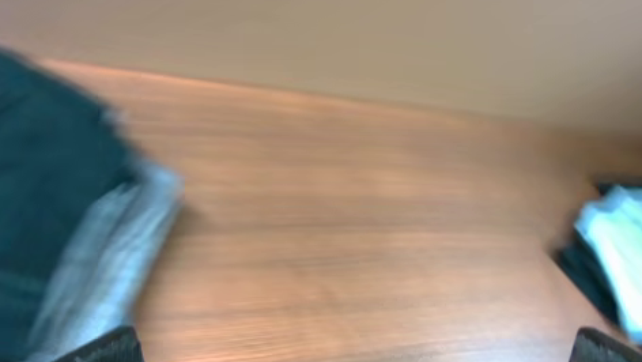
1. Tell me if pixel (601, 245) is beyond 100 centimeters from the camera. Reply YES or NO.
NO
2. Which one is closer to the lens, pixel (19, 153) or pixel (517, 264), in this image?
pixel (19, 153)
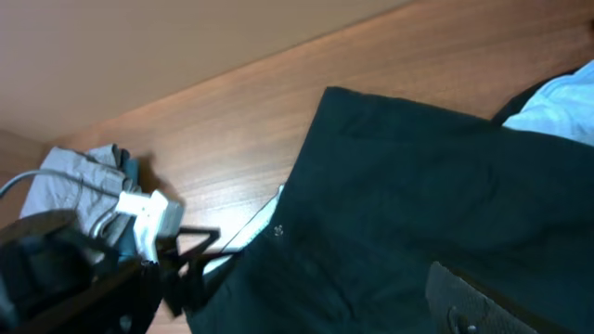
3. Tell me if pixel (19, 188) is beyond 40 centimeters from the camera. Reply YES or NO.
YES
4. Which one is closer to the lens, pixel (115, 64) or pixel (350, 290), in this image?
pixel (350, 290)
